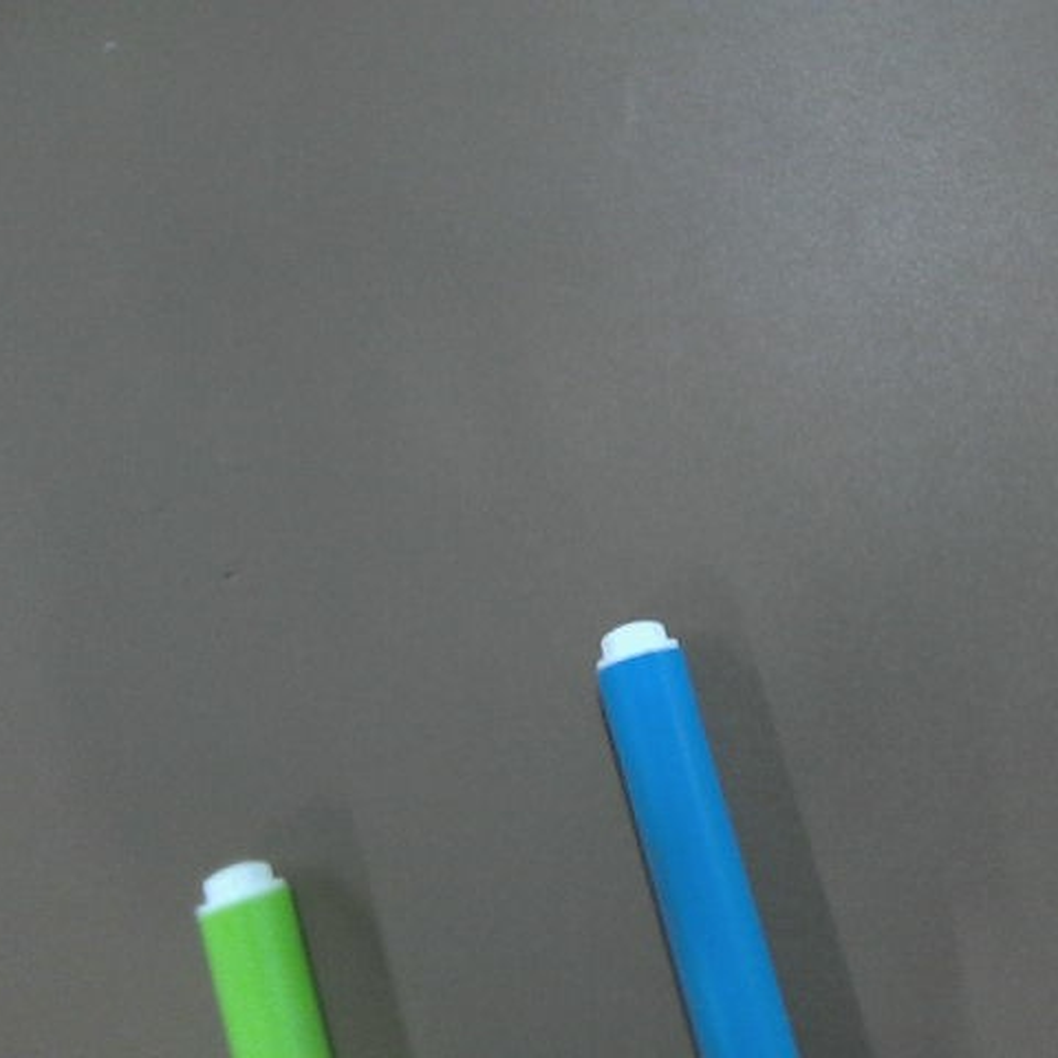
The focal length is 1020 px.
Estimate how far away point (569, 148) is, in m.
0.22
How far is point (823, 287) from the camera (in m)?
0.20
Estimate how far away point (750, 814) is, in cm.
18.4
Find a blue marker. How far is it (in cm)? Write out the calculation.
Position in the image: (721, 957)
Edges: (646, 858), (733, 834)
Apparent size = √((733 - 646)² + (858 - 834)²) = 90 px
Actual size ≈ 1.6 cm
Distance = focal length · actual size / apparent size = 1020 · 1.6 / 90 = 18.1 cm
